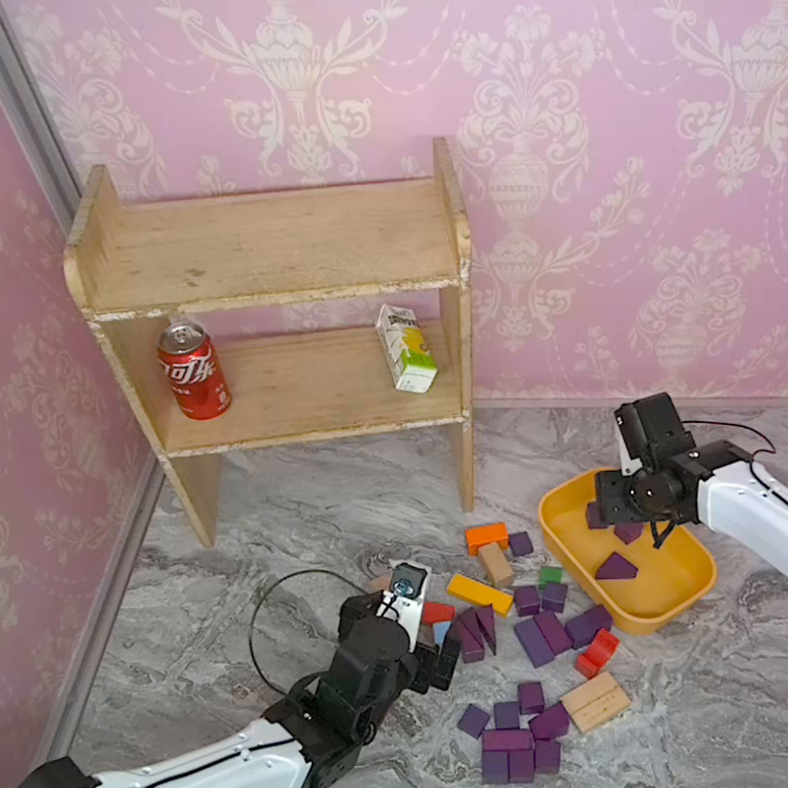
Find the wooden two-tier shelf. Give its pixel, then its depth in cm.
(288, 387), 95.9 cm
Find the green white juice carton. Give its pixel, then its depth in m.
(406, 347), 0.924 m
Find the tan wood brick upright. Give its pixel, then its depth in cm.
(500, 572), 99.3 cm
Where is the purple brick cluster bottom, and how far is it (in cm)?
(520, 746), 85.6 cm
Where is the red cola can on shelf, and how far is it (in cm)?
(188, 361), 83.9 cm
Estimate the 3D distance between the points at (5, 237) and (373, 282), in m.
0.465
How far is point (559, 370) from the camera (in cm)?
121.5
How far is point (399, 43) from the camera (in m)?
0.823
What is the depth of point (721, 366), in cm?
120.1
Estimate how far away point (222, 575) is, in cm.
102.0
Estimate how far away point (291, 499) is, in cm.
110.8
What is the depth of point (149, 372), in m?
0.849
